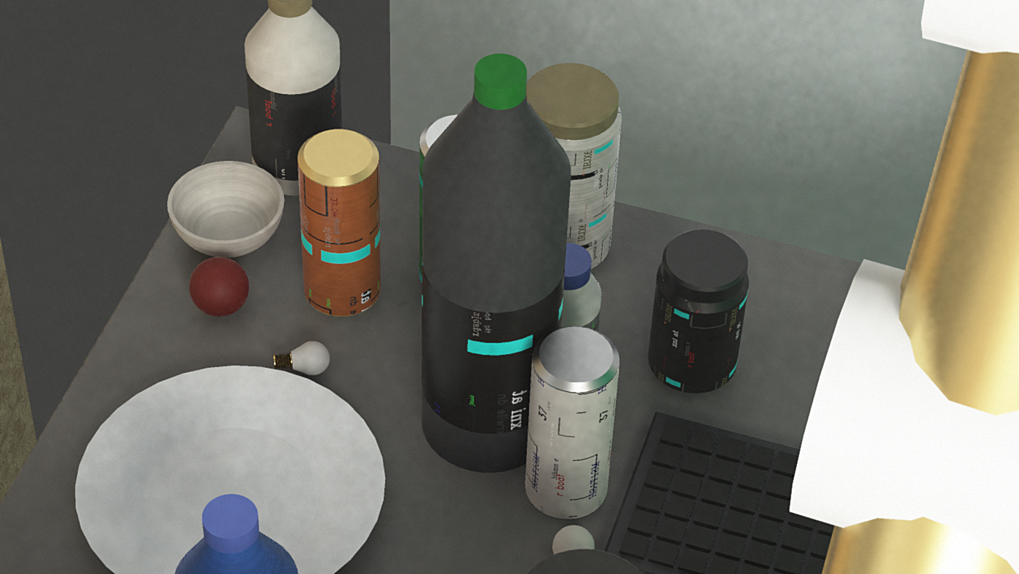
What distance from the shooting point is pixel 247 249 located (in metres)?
1.676

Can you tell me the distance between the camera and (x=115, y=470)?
1555 millimetres

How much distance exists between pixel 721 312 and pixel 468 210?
233 mm

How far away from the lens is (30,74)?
304.8 cm

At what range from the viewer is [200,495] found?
1553 mm

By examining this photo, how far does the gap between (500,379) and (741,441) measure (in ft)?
0.580

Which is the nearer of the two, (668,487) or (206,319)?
(668,487)

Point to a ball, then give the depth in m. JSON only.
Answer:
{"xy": [219, 286], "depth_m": 1.634}

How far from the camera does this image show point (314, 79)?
1668 mm

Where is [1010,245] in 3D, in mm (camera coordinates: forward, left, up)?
(777, -160, 13)

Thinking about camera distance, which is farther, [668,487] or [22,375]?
[22,375]

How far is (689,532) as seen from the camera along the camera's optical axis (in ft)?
5.029

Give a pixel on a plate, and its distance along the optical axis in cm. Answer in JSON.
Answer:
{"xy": [225, 450], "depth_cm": 157.9}

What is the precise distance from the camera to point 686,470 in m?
1.563

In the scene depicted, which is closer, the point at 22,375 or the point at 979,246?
the point at 979,246

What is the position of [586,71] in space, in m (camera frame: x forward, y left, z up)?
(1.626, -0.051, 0.144)

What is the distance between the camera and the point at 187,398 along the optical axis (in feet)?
5.237

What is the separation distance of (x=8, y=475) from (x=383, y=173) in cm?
60.5

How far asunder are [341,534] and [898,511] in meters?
0.743
